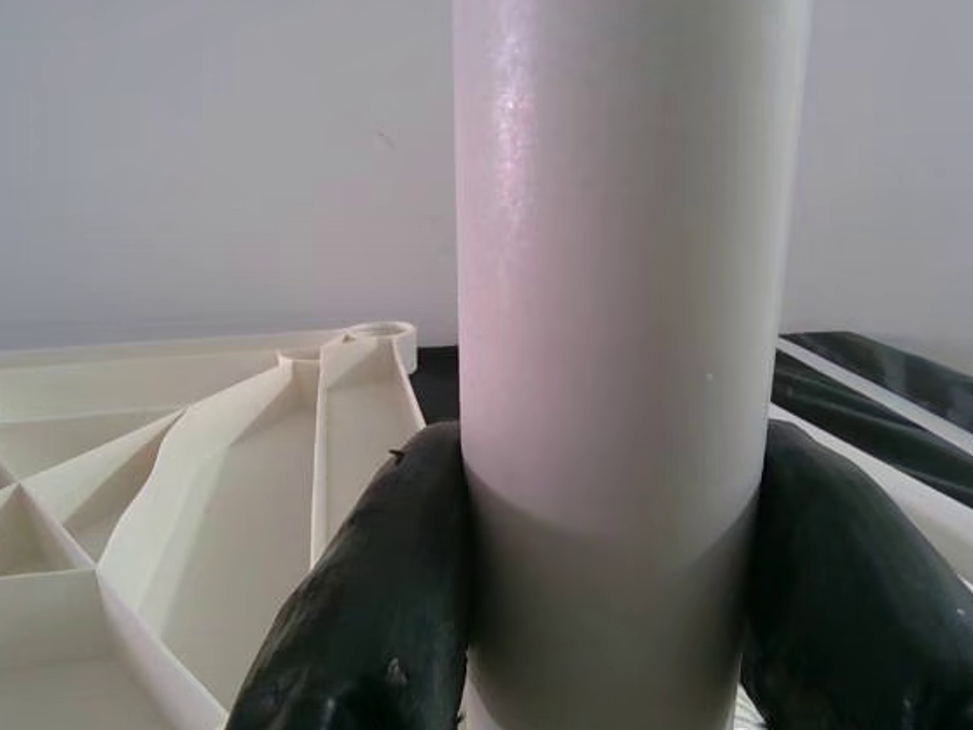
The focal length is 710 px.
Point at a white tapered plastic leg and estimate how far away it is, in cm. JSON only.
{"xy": [629, 109], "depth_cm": 6.1}
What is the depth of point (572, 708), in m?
0.077
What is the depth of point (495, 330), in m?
0.071
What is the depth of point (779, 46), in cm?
6.4
